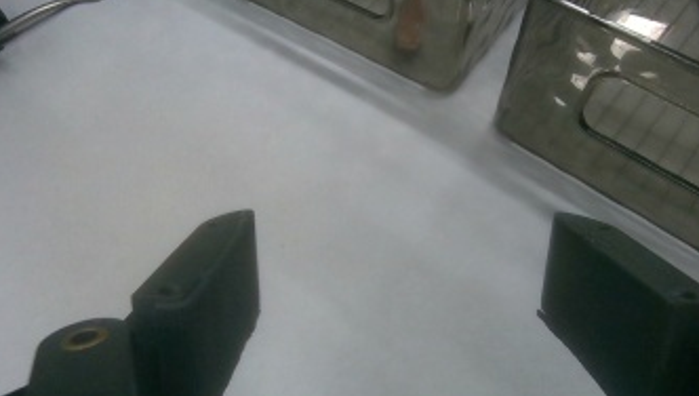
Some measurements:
From where the camera sits, does point (x=211, y=70) lie nearer than point (x=460, y=24)?
1: Yes 2: No
=> 2
From the camera's point of view, how much farther is point (x=508, y=173) than point (x=188, y=394)?
1: 24 centimeters 2: 14 centimeters
=> 2
What distance separates point (x=670, y=97) from the camera?
1: 25 centimeters 2: 8 centimeters 3: 5 centimeters 4: 14 centimeters
=> 4
In this picture, how far from the camera is point (x=251, y=165)?
1: 22 centimeters 2: 36 centimeters
=> 1
If I'm looking through this camera, how far away is point (x=382, y=156)?
1: 22 centimeters 2: 58 centimeters 3: 13 centimeters 4: 35 centimeters
=> 1
Determine the distance from point (x=188, y=394) to point (x=251, y=165).
1: 8 centimeters 2: 16 centimeters 3: 4 centimeters
=> 2
